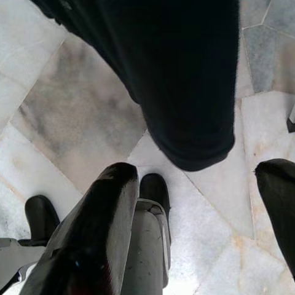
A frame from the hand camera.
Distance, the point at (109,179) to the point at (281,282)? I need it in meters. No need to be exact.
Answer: ~0.70 m.
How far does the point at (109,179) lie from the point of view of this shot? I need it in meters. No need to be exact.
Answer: ~0.08 m.
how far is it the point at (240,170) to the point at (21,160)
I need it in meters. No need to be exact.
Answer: ~0.56 m.
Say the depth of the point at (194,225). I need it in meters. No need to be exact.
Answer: ~0.62 m.
